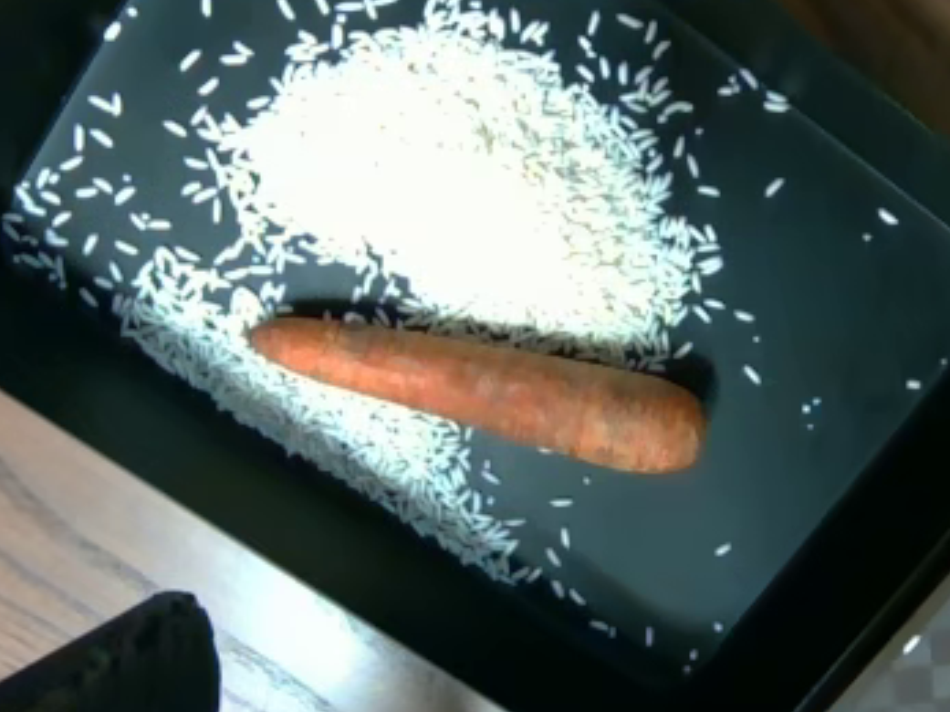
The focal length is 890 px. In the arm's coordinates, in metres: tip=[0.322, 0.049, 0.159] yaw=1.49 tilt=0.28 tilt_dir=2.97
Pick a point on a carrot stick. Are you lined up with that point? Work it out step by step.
Carrot stick: pixel (611, 417)
Spot straight below the gripper: (590, 336)
Gap right in the image ~ 0.006 m
Gap up in the image ~ -0.019 m
Image right, in the arm's axes = (cos(yaw), sin(yaw)) = (cos(1.49), sin(1.49)) = (0.081, 0.997)
Image up, in the arm's axes = (-sin(yaw), cos(yaw)) = (-0.997, 0.081)
Move = gap right * image right + gap up * image up = 0.006 * (0.081, 0.997) + (-0.019) * (-0.997, 0.081) = (0.019, 0.004) m
New position = tip + move = (0.322, 0.049) + (0.019, 0.004) = (0.341, 0.053) m
Length of the move = sqrt(0.019**2 + 0.004**2) = 0.019 m
Lined up (within 0.02 m)? 0.019 < 0.02, so yes
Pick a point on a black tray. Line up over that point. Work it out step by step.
Black tray: pixel (866, 497)
Spot straight below the gripper: (590, 336)
Gap right in the image ~ 0.082 m
Gap up in the image ~ -0.048 m
Image right, in the arm's axes = (cos(yaw), sin(yaw)) = (cos(1.49), sin(1.49)) = (0.081, 0.997)
Image up, in the arm's axes = (-sin(yaw), cos(yaw)) = (-0.997, 0.081)
Move = gap right * image right + gap up * image up = 0.082 * (0.081, 0.997) + (-0.048) * (-0.997, 0.081) = (0.054, 0.078) m
New position = tip + move = (0.322, 0.049) + (0.054, 0.078) = (0.376, 0.127) m
Length of the move = sqrt(0.054**2 + 0.078**2) = 0.095 m
Lined up before the move (within 0.02 m)? 0.095 >= 0.02, so no
